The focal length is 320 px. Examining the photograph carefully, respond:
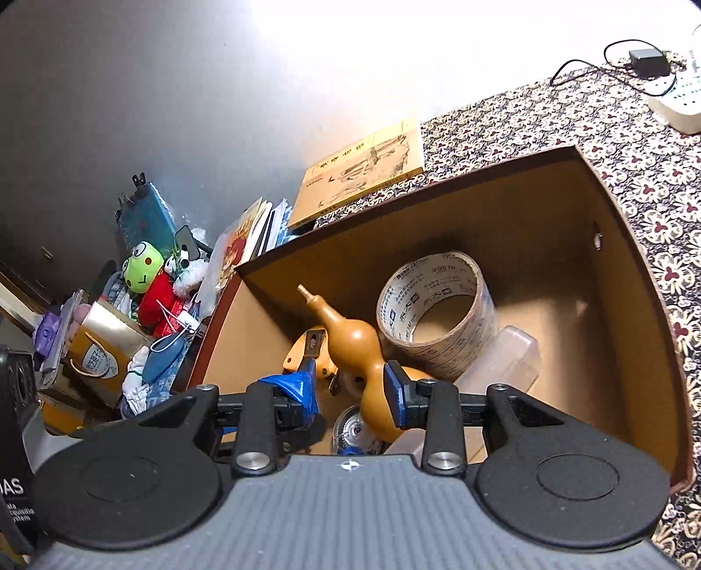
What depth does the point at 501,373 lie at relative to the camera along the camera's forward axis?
174mm

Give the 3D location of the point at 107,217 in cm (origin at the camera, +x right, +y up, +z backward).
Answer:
(-77.9, 21.9, -81.3)

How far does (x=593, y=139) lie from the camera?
0.28m

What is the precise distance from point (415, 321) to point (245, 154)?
0.54 meters

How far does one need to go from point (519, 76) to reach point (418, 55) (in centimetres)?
17.8

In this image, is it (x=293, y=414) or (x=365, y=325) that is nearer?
(x=293, y=414)

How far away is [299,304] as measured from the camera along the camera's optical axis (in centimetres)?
33.8

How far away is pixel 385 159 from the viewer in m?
0.49

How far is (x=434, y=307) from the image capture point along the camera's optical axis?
0.28 metres

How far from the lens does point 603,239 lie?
0.520 ft

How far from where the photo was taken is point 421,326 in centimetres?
28.1

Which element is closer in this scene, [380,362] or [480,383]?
[480,383]

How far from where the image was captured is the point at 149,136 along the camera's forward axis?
0.59 m

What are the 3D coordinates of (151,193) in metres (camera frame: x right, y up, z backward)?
(-0.490, 0.228, -0.670)

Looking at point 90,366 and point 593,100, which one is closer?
point 593,100

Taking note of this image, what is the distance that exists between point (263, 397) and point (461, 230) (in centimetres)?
19.6

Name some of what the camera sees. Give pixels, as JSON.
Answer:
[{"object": "clear plastic case", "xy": [503, 359]}]
